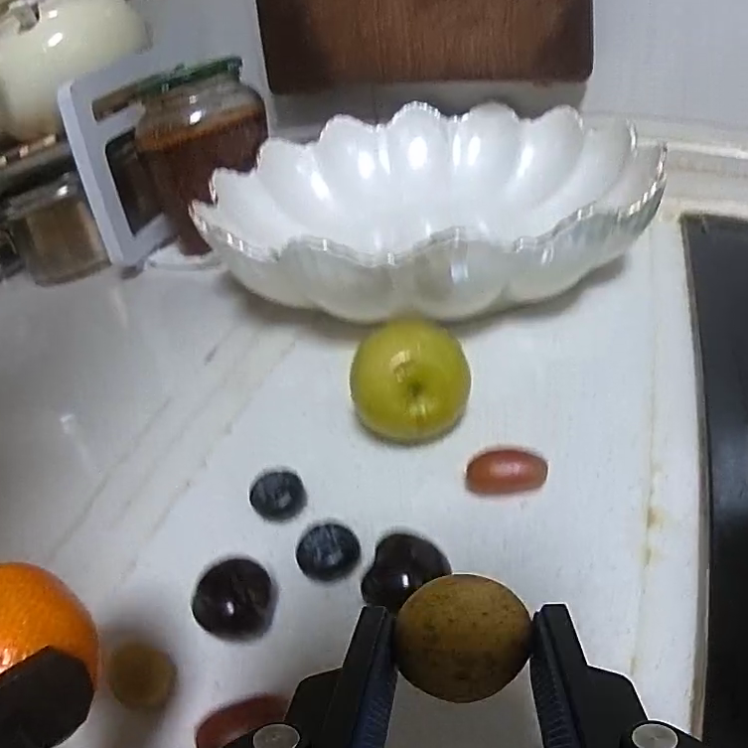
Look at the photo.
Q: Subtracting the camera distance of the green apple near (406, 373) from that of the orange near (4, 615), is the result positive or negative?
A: Negative.
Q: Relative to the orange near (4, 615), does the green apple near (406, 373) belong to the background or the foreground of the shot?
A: The background.
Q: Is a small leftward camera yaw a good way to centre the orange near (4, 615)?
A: Yes.
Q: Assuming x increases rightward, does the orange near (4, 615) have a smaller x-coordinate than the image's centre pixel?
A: Yes.
